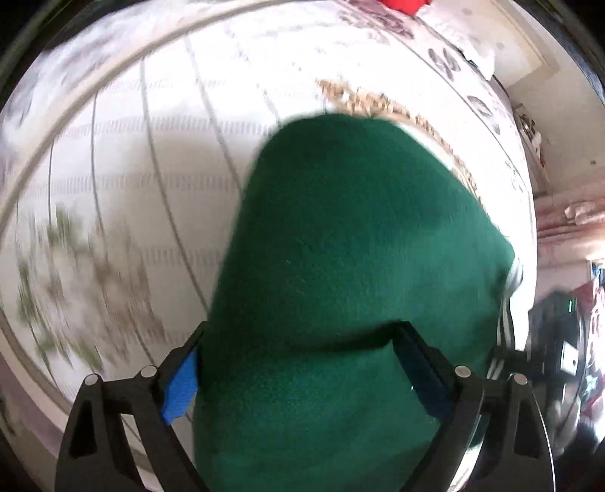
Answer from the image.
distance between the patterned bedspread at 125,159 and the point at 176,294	10.1 cm
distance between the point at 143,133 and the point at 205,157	5.7 cm
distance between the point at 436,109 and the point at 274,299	33.5 cm
